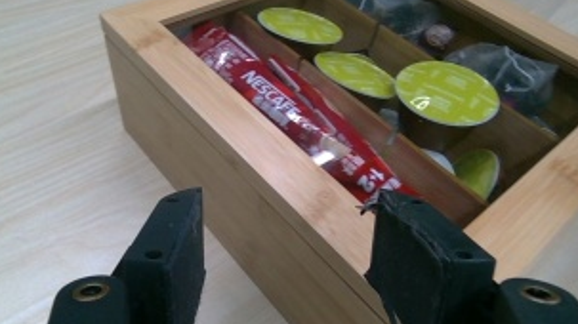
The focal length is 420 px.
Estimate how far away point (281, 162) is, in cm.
17.0
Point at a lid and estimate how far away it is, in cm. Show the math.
Pixel: (445, 92)
Endpoints: (397, 93), (495, 93)
Apparent span = 495 − 397 = 98 px
Physical span ≈ 5.2 cm
Distance = focal length × physical span / apparent span = 420 × 5.2 / 98 = 22.3 cm
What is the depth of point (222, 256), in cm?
23.9
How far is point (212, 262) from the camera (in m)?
0.237
